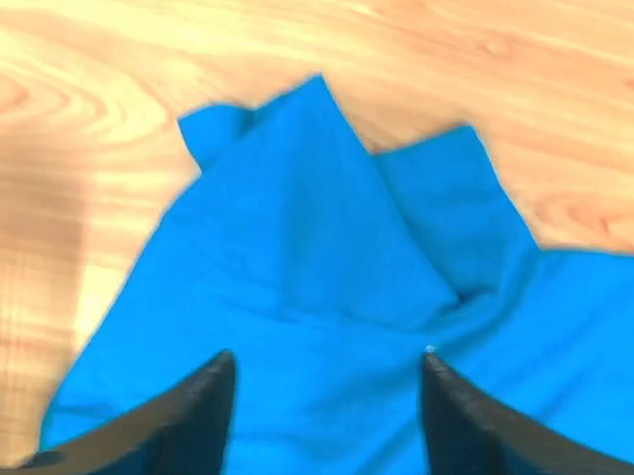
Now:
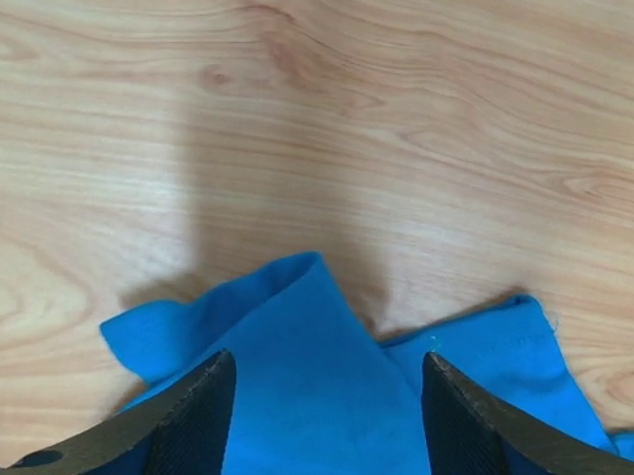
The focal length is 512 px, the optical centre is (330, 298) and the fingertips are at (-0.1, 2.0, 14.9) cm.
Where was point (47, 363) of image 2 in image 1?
[137, 162]
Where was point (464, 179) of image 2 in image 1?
[418, 41]
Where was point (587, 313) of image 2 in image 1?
[514, 145]
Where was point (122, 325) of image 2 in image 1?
[193, 121]
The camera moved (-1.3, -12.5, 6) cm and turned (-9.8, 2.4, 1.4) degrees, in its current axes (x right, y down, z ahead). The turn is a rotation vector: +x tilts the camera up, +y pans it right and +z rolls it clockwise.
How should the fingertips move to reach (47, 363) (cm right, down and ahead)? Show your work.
In image 1: (137, 162)
Lens distortion: small
With the camera's turn undone = (137, 162) rotated by (9.8, -2.4, -1.4) degrees = (94, 65)
Parallax in y = 65 − 363 = -298 px
Pixels from centre = 65 − 298 = -233 px
Depth = (focal length × move down − pixels from centre × move ahead) / parallax = (512 × (-12.5) − (-233) × 6) / (-298) = (-6400 − (-1398)) / (-298) = -5002 / (-298) = 16.8 cm
Right of the camera = (x − centre x) × depth / focal length = (47 − 330) × 16.8 / 512 = -9.3 cm
Down from the camera = (y − centre y) × depth / focal length = (363 − 298) × 16.8 / 512 = 2.1 cm
From the fingertips = (right, down, depth) − fingertips = (-9.3, 2.1, 16.8) − (-0.1, 2.0, 14.9) = (-9.2, 0.1, 1.9) cm
Between the fingers? no
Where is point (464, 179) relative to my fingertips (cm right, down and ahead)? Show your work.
In image 1: (418, 41)
Lens distortion: small
With the camera's turn undone = (418, 41) rotated by (9.8, -2.4, -1.4) degrees = (396, -80)
Parallax in y = -80 − 179 = -259 px
Pixels from centre = -80 − 298 = -378 px
Depth = (focal length × move down − pixels from centre × move ahead) / parallax = (512 × (-12.5) − (-378) × 6) / (-259) = (-6400 − (-2268)) / (-259) = -4132 / (-259) = 16.0 cm
Right of the camera = (x − centre x) × depth / focal length = (464 − 330) × 16.0 / 512 = 4.2 cm
Down from the camera = (y − centre y) × depth / focal length = (179 − 298) × 16.0 / 512 = -3.7 cm
From the fingertips = (right, down, depth) − fingertips = (4.2, -3.7, 16.0) − (-0.1, 2.0, 14.9) = (4.3, -5.7, 1.1) cm
Between the fingers? no
